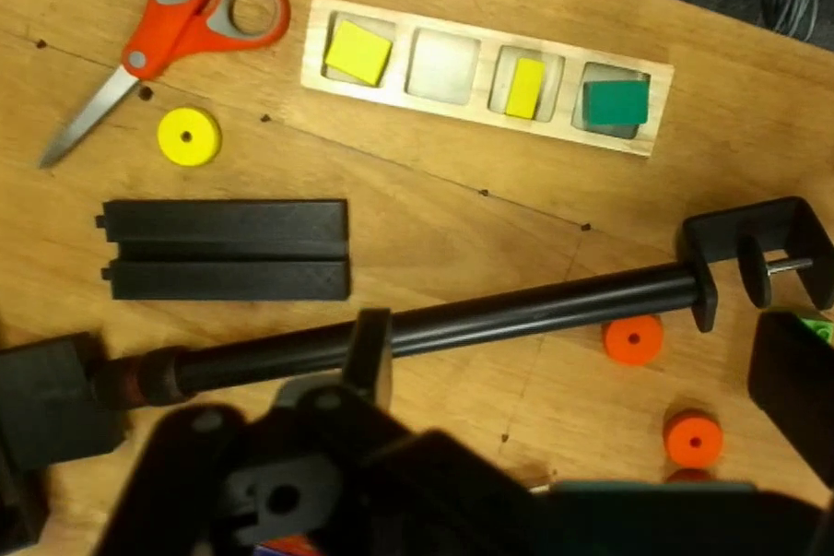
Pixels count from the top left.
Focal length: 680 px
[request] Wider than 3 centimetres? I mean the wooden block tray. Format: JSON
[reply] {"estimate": true}
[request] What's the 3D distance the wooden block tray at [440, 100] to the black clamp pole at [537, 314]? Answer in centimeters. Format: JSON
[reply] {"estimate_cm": 14.1}
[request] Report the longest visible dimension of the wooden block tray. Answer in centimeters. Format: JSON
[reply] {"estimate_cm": 21.4}
